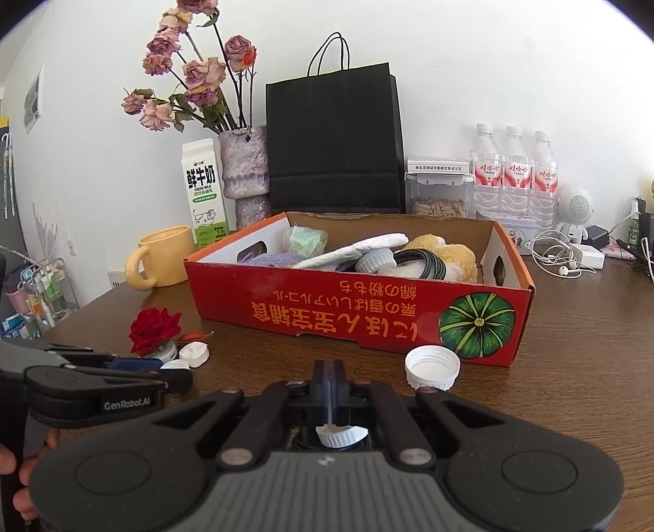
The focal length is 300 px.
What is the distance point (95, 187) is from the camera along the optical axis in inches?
36.57

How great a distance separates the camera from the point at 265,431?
2.58 inches

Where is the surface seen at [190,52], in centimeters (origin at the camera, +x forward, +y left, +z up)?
(57.2, 37.9, 66.8)

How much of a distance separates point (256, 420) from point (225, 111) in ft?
2.004

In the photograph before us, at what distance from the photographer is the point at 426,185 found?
18.19 inches

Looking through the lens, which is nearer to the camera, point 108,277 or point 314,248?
point 314,248

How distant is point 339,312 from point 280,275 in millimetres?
58

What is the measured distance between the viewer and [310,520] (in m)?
0.039

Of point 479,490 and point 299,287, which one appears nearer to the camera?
point 479,490

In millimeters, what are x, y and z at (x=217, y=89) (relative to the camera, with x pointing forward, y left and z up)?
(454, 210, 391)

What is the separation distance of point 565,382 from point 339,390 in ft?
0.691

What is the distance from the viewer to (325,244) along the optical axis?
1.468 feet

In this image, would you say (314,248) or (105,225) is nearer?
(314,248)

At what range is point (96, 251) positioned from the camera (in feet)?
3.568

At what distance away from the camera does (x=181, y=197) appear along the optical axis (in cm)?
79.8

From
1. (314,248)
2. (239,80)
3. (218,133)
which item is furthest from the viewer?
(218,133)

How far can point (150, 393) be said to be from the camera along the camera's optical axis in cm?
14.7

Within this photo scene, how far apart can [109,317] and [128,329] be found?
7.3 cm

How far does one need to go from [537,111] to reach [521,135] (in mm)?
83

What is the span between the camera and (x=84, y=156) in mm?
885

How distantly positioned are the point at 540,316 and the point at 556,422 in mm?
154

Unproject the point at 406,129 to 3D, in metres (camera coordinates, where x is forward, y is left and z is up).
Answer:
(0.535, -0.158, 0.335)

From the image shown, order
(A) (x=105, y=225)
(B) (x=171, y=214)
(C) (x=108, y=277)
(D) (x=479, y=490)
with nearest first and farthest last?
(D) (x=479, y=490), (B) (x=171, y=214), (A) (x=105, y=225), (C) (x=108, y=277)
